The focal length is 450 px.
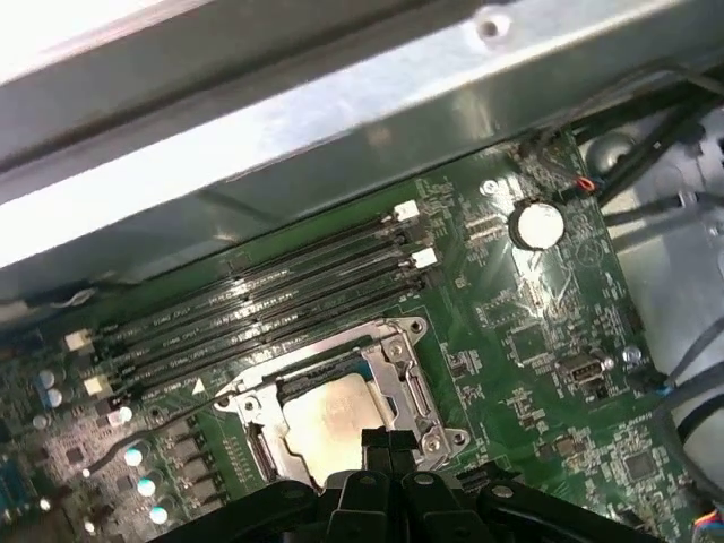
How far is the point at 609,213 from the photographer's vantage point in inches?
8.56

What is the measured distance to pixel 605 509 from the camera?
0.212 m

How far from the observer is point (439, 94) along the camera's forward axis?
53 mm

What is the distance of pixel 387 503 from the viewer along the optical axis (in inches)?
3.92

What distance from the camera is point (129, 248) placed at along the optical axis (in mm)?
141

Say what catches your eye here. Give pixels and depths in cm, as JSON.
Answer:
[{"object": "cpu", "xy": [325, 424], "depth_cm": 20.0}]

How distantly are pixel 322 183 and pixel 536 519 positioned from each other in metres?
0.110

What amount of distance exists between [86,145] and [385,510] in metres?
0.088

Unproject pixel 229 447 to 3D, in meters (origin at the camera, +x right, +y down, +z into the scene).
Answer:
(-0.062, 0.080, 0.209)

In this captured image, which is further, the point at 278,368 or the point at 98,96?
the point at 278,368

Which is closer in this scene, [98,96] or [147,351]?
[98,96]

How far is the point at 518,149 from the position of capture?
0.201 meters

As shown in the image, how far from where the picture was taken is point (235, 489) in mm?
210

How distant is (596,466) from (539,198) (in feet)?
0.427

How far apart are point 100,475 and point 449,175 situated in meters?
0.215

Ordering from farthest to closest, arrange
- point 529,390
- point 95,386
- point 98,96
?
point 529,390, point 95,386, point 98,96

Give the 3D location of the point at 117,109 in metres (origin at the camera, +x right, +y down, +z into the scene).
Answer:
(-0.028, -0.019, 0.050)

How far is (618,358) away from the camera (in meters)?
0.208
